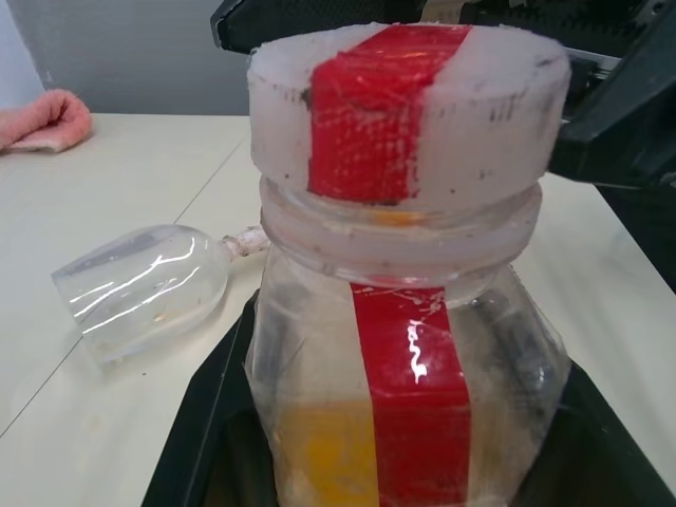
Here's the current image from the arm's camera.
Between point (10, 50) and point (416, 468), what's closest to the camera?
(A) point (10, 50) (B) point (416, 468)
(B) point (416, 468)

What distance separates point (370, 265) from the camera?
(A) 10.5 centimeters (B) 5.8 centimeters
(B) 5.8 centimeters

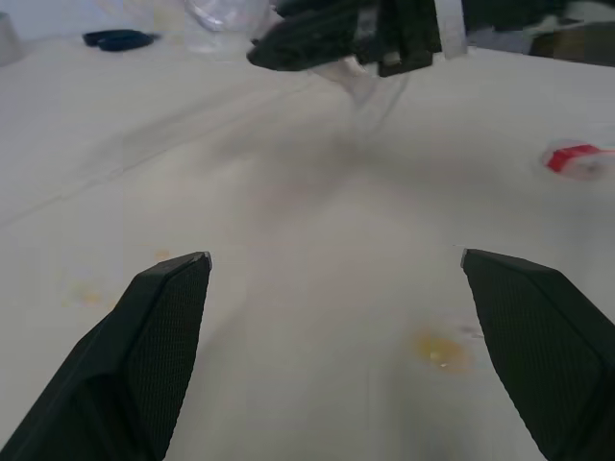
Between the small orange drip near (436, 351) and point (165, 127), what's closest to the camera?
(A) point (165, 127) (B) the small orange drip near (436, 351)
(B) the small orange drip near (436, 351)

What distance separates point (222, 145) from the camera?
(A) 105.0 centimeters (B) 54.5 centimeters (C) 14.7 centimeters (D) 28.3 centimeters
(D) 28.3 centimeters

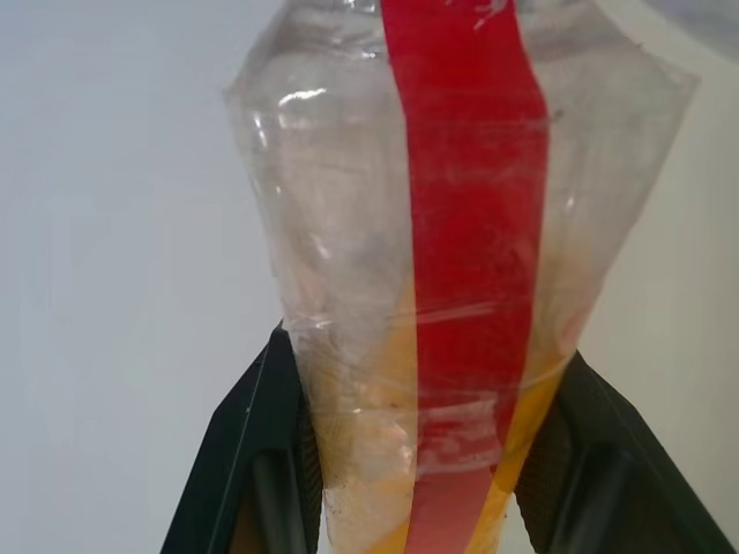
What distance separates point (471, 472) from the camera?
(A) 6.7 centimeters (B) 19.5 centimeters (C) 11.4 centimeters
(A) 6.7 centimeters

